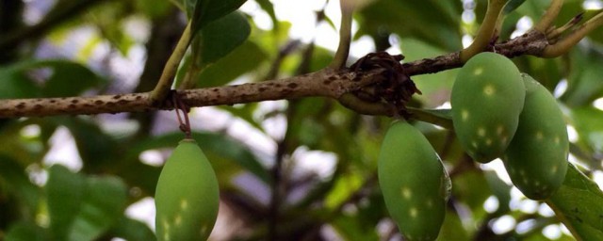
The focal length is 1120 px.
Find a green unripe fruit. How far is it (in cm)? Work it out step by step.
Location: (538, 145)
Endpoints: (536, 199), (541, 85)
Apparent size = √((541 − 536)² + (199 − 85)²) = 114 px
Real size ≈ 2.8 cm
Depth = focal length × real size / apparent size = 1120 × 2.8 / 114 = 27.5 cm
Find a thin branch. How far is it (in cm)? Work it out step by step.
Location: (171, 67)
Endpoints: (154, 104), (191, 22)
Apparent size = √((191 − 154)² + (104 − 22)²) = 90 px
Real size ≈ 2.4 cm
Depth = focal length × real size / apparent size = 1120 × 2.4 / 90 = 29.9 cm
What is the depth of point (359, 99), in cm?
29.2
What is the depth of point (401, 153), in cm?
27.8
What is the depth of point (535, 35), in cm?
29.4
